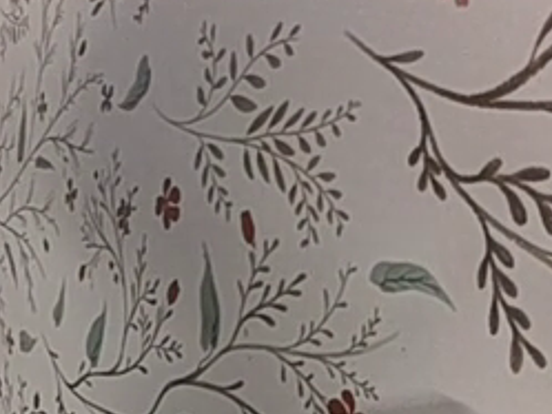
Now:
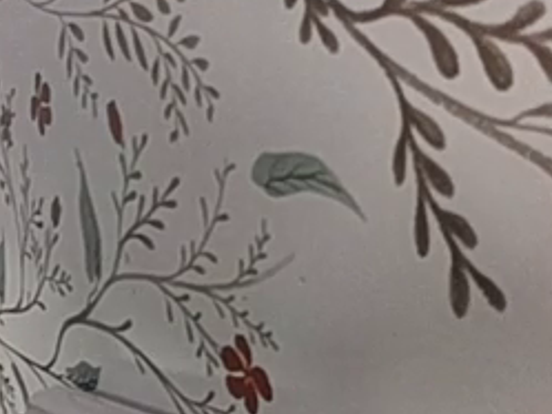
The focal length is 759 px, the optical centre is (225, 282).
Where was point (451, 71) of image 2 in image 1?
[521, 221]
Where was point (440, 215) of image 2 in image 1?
[507, 309]
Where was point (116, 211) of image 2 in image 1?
[240, 295]
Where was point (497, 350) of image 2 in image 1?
[539, 393]
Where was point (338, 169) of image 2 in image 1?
[438, 276]
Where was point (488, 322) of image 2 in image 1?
[534, 375]
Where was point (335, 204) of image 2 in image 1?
[434, 299]
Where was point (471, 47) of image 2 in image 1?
[535, 207]
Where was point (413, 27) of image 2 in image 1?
[499, 190]
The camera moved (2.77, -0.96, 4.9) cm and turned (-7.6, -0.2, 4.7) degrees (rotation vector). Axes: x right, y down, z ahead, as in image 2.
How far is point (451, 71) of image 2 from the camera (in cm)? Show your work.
In image 1: (521, 221)
Lens distortion: too large to triangulate
Depth ~ 8.0 cm
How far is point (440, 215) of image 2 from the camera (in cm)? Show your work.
In image 1: (507, 309)
Lens distortion: too large to triangulate
Depth ~ 8.6 cm
